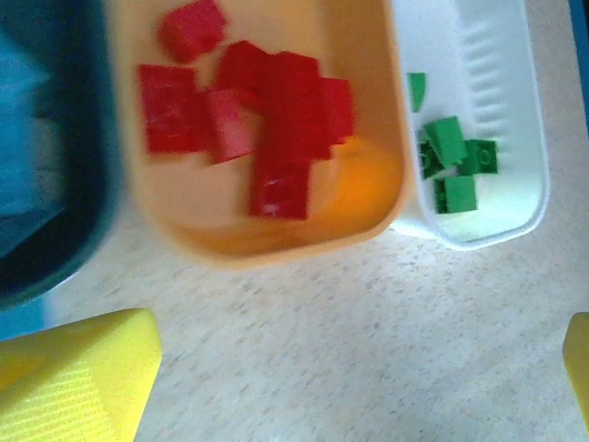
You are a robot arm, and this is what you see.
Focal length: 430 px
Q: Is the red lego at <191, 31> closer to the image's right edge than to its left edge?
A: no
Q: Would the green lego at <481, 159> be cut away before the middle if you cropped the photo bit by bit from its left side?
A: no
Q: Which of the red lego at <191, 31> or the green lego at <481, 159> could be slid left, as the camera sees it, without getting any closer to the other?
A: the red lego
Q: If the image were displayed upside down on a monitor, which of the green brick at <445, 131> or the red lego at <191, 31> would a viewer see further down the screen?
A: the red lego
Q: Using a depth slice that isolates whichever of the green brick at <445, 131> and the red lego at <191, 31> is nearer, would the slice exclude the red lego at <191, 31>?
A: no
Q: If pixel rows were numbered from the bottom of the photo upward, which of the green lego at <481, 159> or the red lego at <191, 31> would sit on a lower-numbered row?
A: the green lego
